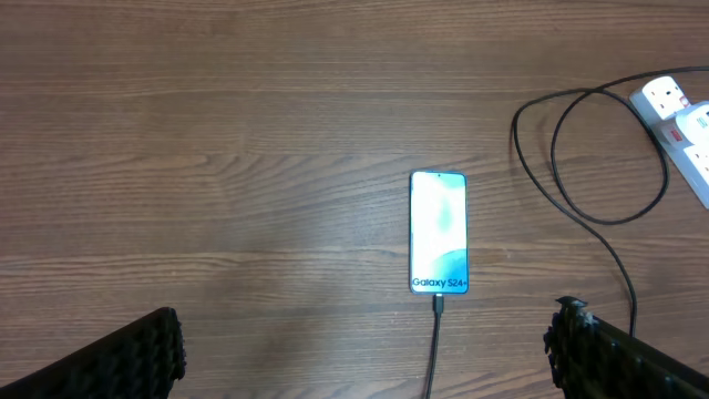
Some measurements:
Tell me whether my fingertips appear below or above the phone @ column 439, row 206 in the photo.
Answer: The fingertips appear below the phone @ column 439, row 206 in the photo.
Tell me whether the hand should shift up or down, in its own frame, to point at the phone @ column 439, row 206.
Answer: It's down in the gripper's frame.
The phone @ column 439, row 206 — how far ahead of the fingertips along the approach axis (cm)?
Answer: Roughly 34.7 centimeters.
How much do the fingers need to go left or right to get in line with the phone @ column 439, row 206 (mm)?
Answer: Should be 108 millimeters right.
